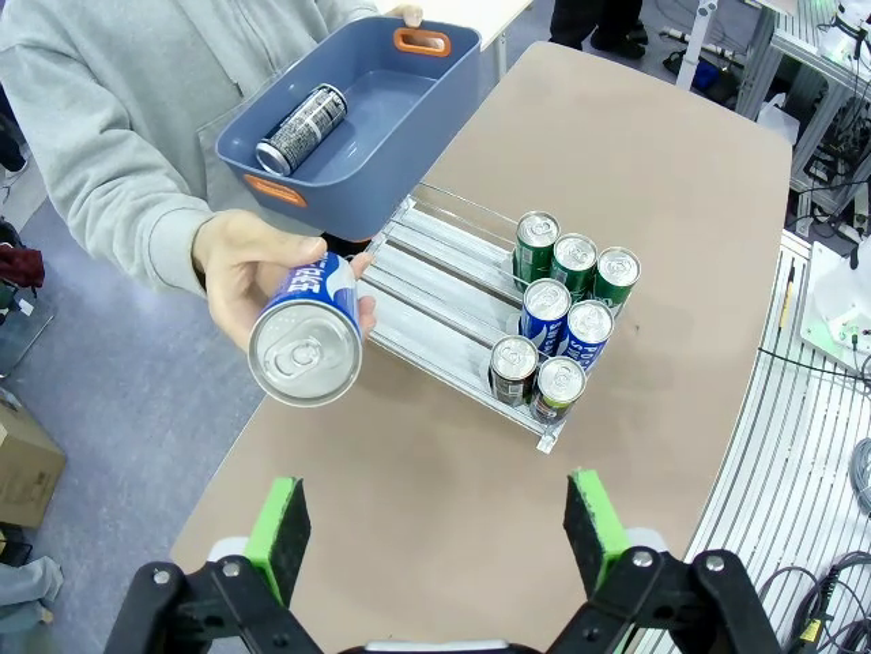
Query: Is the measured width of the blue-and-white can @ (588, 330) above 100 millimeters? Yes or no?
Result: no
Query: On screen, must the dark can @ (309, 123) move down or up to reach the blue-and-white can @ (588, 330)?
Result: down
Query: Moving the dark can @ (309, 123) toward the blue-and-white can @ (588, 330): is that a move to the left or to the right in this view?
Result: right
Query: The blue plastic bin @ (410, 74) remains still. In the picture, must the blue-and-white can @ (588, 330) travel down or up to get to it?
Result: up
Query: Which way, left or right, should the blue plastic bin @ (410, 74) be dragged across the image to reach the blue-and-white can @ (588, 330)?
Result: right
